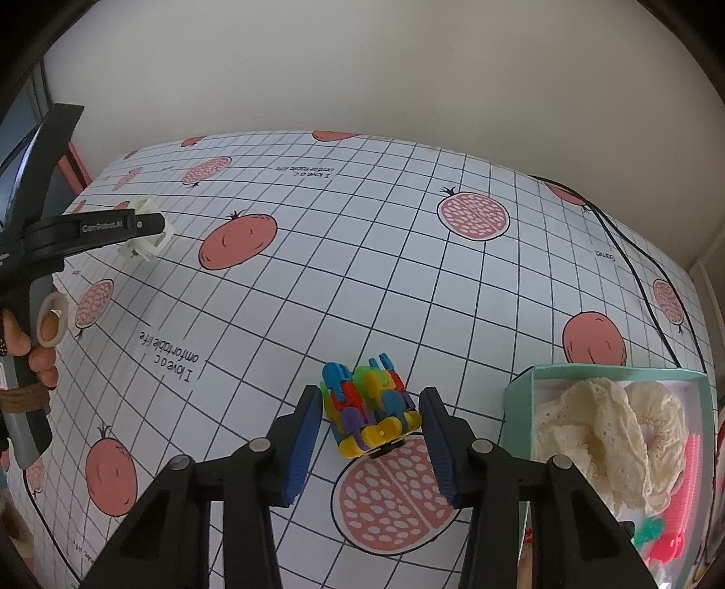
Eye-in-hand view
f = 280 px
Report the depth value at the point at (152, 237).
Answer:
0.191m
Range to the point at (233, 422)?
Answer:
0.136m
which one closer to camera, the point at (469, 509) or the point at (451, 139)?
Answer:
the point at (469, 509)
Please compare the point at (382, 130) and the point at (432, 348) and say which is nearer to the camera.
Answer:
the point at (432, 348)
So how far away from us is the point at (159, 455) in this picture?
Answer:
0.122m
